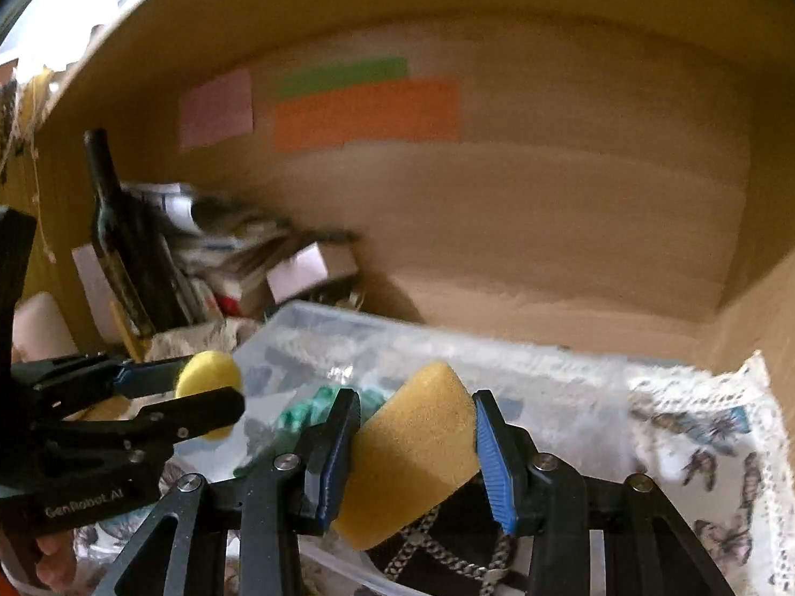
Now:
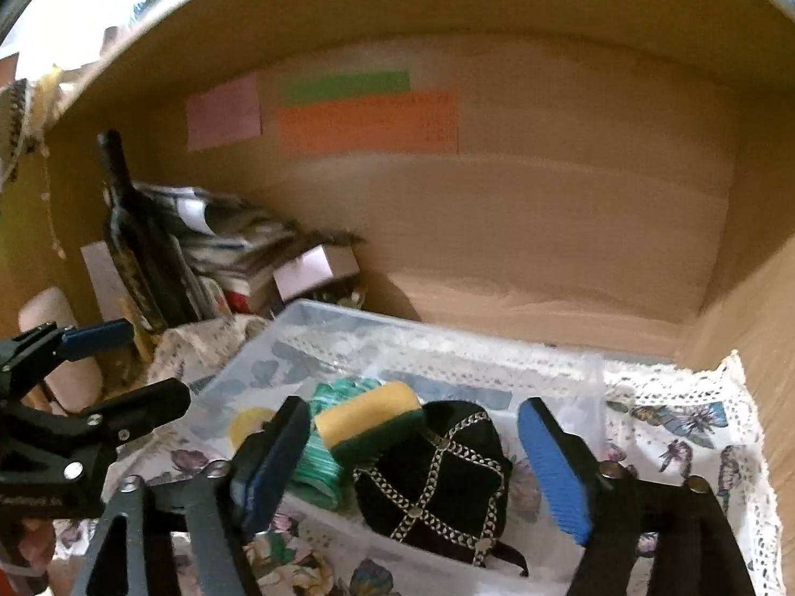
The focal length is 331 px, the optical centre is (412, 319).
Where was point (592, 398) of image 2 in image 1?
[610, 406]
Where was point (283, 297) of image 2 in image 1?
[277, 299]
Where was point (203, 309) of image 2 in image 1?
[194, 313]
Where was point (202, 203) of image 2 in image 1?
[189, 201]
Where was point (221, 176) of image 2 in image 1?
[213, 174]
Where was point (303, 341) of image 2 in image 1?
[298, 346]
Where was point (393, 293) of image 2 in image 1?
[394, 294]
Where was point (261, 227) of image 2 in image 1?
[253, 226]
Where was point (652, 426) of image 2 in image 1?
[673, 435]
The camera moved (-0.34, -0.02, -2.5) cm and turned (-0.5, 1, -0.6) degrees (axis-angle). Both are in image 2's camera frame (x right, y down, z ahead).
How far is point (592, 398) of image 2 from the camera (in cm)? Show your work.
Same point in image 1: (610, 406)
Lens distortion: too large to triangulate
Depth by eye ≈ 18.7 cm
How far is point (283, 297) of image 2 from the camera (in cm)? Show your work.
Same point in image 1: (277, 299)
Lens distortion: too large to triangulate
Depth by eye ≈ 34.5 cm
